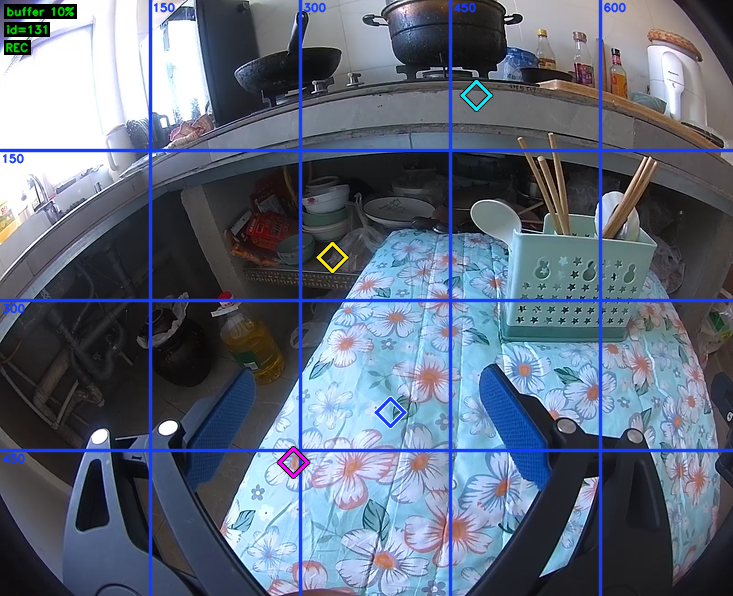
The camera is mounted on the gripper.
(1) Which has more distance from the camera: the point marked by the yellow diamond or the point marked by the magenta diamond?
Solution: point marked by the yellow diamond
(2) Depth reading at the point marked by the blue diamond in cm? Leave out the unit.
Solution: 25.1
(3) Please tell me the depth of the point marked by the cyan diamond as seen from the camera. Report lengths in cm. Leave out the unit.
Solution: 29.9
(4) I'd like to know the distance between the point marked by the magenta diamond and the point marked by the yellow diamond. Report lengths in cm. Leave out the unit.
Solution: 57.1
